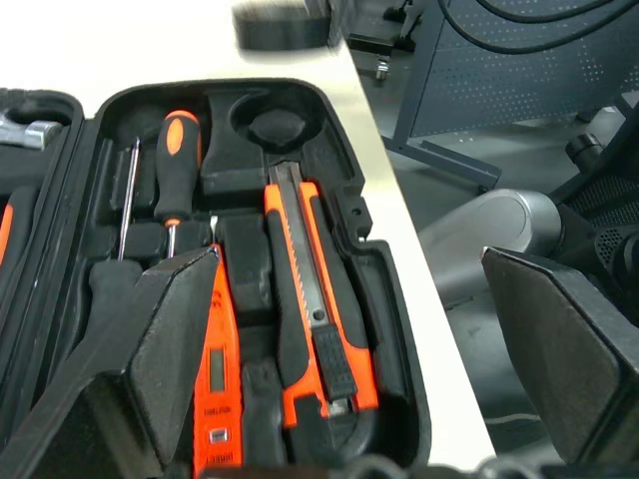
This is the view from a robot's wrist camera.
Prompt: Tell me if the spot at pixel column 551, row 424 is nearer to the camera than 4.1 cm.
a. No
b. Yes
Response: a.

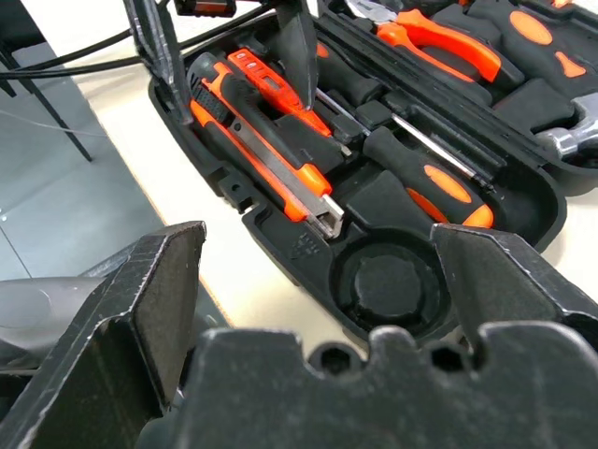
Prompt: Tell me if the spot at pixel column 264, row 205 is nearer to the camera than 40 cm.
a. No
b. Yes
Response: b.

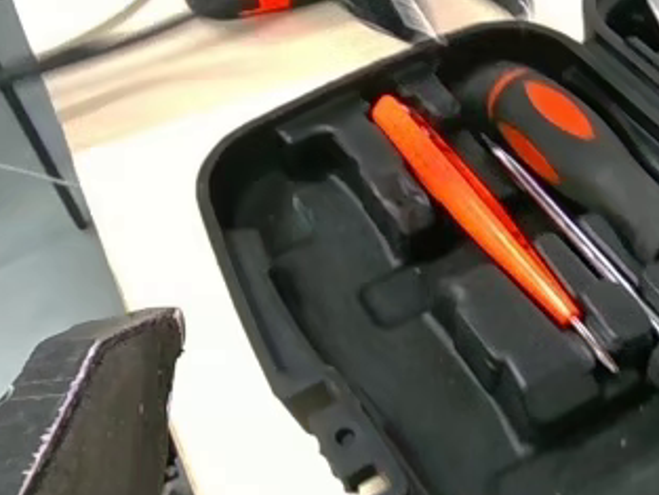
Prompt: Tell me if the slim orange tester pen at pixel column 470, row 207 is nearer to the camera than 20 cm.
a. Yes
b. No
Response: b.

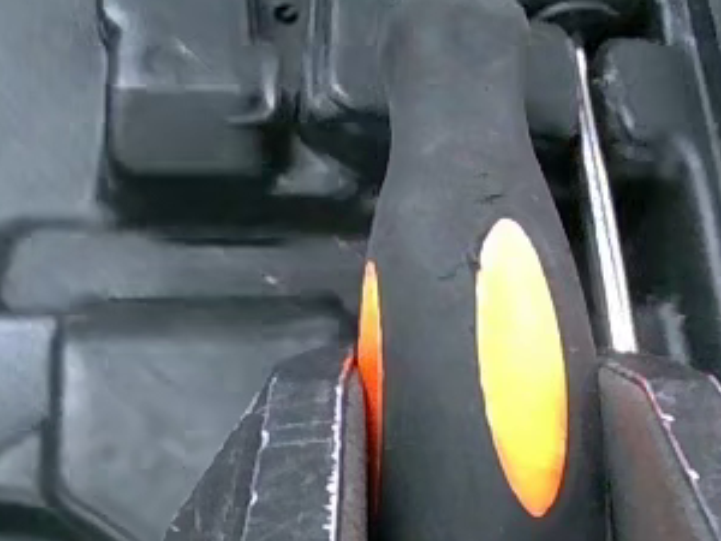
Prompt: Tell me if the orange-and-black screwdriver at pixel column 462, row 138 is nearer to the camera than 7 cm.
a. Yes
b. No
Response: b.

